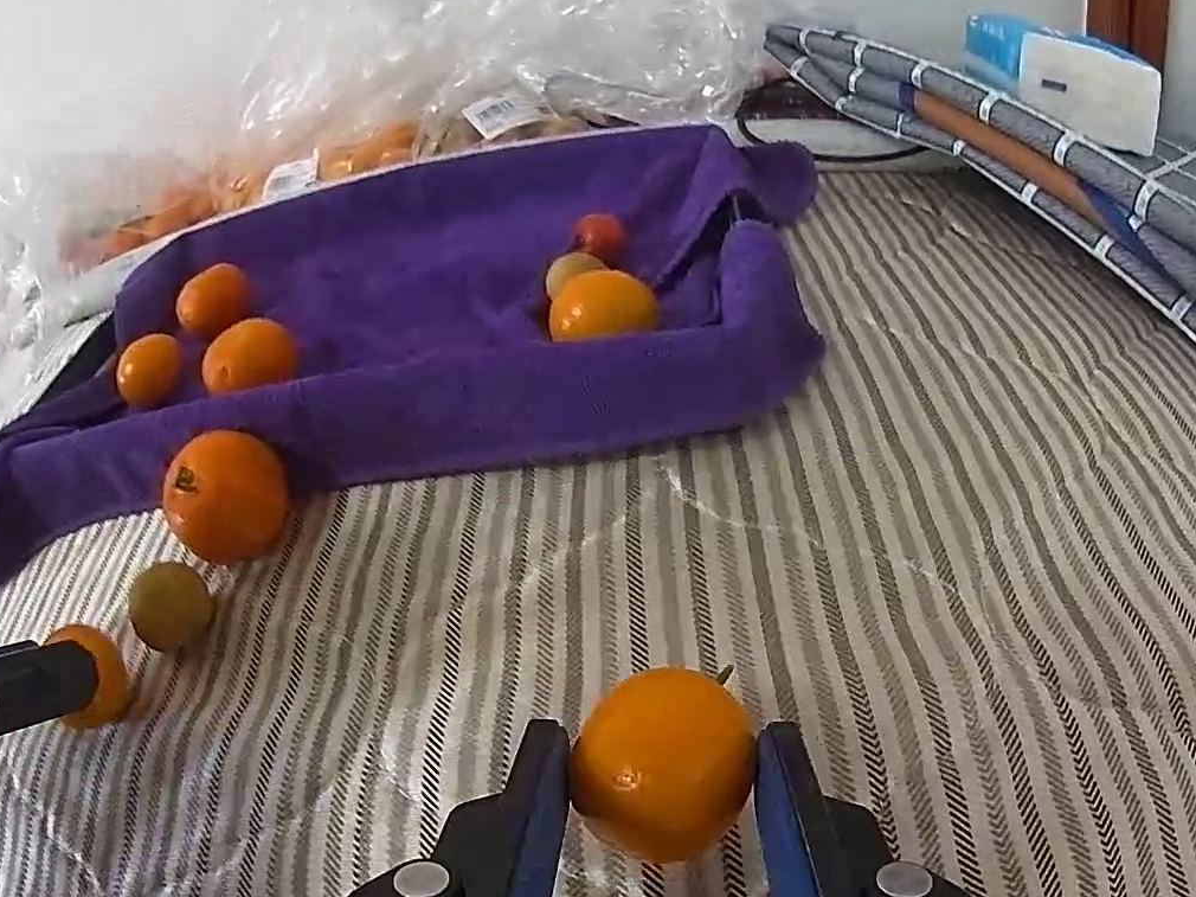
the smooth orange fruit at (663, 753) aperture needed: 2.9 cm
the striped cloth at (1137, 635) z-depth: 15.7 cm
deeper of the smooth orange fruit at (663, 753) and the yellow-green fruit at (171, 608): the yellow-green fruit
